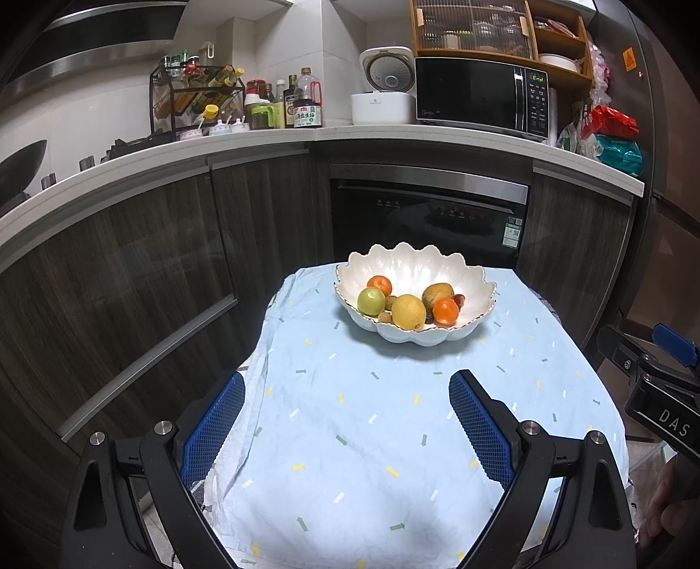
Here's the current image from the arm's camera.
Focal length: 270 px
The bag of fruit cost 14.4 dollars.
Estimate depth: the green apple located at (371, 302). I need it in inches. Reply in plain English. The distance between the camera and the green apple located at (371, 302) comes out to 17.3 inches.
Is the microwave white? No, it's black.
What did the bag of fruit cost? 14.4 dollars
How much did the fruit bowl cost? Can't tell from the photo.
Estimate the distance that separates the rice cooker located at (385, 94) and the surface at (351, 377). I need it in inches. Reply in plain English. The rice cooker located at (385, 94) and the surface at (351, 377) are 36.9 inches apart.
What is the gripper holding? The gripper isn't holding anything.
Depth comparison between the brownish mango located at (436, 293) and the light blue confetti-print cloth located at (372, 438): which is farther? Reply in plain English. Ranking the brownish mango located at (436, 293) and the light blue confetti-print cloth located at (372, 438) by depth, the farther comes out as the brownish mango.
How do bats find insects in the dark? Many bats use echolocation, listening for echoes of their calls.
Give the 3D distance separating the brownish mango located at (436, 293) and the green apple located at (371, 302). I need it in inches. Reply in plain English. The green apple located at (371, 302) lies at a distance from the brownish mango located at (436, 293) of about 4.8 inches.
